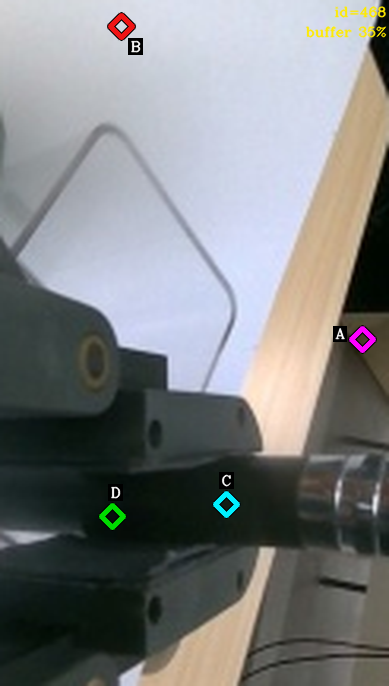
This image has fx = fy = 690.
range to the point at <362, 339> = 202.4 centimeters
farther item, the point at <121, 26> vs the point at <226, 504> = the point at <121, 26>
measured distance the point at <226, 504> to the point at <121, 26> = 29.7 centimeters
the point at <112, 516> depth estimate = 9.2 centimeters
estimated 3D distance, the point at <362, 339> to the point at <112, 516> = 199.8 centimeters
